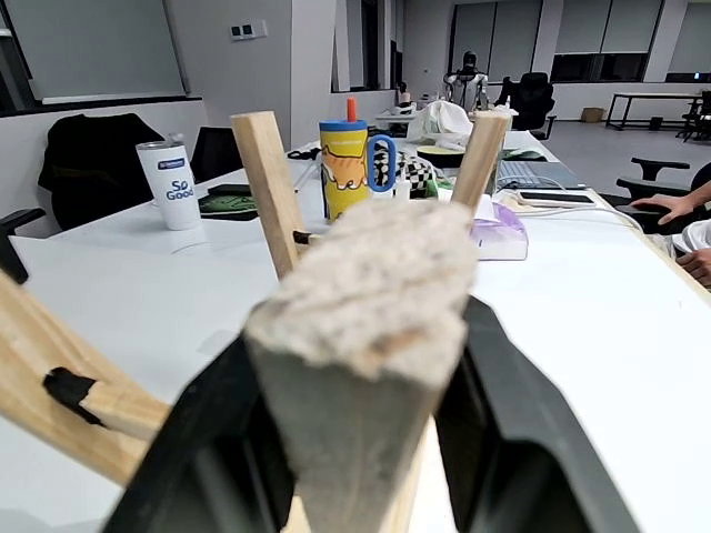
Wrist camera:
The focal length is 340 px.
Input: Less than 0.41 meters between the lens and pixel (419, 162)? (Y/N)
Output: N
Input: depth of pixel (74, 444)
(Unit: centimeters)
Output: Approximately 14.0 centimeters
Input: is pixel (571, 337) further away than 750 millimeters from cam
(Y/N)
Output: N
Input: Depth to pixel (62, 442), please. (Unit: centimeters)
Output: Approximately 13.8 centimeters
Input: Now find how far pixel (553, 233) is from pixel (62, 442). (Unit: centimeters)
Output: Approximately 72.4 centimeters
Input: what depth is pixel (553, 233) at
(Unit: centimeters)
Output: Approximately 64.7 centimeters
